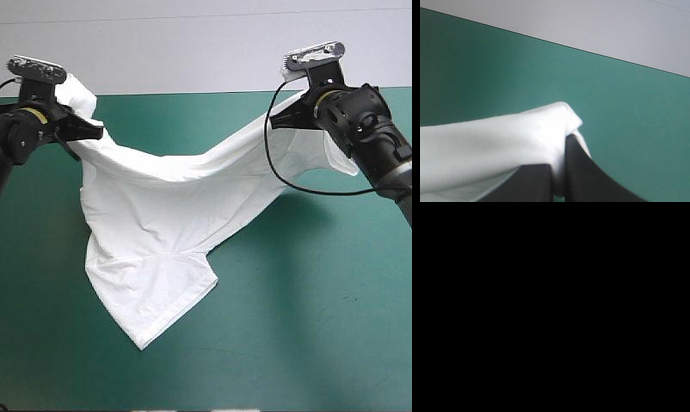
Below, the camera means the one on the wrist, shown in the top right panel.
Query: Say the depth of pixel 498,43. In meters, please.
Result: Around 0.465 meters.
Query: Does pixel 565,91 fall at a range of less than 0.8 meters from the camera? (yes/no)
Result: Yes.
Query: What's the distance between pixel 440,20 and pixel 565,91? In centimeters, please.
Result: Around 32.2 centimeters.
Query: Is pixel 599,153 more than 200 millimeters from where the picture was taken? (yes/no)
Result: Yes.
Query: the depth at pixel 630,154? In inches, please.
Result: Around 15.2 inches.
